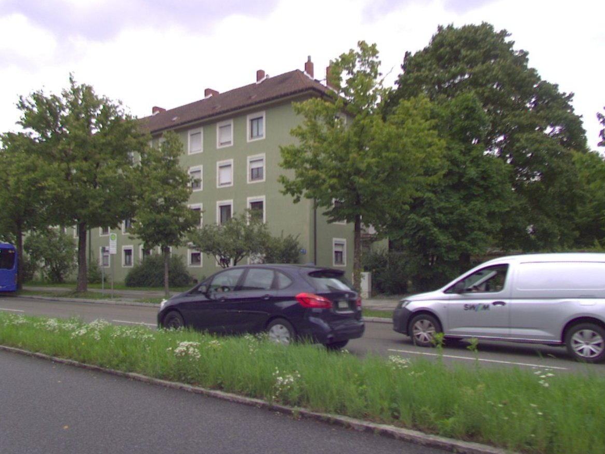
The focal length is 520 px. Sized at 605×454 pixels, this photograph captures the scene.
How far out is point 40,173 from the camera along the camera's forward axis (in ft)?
82.6

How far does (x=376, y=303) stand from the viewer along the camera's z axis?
25.2 feet

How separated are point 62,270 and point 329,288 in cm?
4232

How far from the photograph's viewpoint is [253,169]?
37097 millimetres

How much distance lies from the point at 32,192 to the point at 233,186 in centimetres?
1369

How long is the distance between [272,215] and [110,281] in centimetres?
1868

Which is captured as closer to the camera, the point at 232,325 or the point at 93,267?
the point at 232,325

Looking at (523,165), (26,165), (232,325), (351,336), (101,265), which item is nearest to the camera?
(351,336)

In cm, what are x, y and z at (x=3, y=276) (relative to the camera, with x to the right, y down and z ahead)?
(-1850, 297, 3057)

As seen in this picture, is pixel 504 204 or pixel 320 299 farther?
pixel 504 204

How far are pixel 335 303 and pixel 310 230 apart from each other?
26.0m

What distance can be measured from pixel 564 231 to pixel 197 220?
58.8 ft

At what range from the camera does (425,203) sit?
903 inches

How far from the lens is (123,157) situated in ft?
91.6

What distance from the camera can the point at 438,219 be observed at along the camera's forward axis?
21.5 meters

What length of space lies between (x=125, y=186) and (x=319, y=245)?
1334cm

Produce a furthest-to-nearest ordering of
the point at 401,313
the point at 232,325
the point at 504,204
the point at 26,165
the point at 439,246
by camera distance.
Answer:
the point at 26,165 → the point at 504,204 → the point at 439,246 → the point at 232,325 → the point at 401,313

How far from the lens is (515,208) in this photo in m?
28.4

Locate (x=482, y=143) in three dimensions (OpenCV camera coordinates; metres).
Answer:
(9.35, -4.19, 28.37)

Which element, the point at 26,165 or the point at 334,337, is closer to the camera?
the point at 334,337

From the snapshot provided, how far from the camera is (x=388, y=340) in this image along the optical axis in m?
7.53

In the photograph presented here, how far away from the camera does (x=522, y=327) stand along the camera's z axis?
9343 millimetres

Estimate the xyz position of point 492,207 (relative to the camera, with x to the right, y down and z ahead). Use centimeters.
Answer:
(795, -78, 2271)
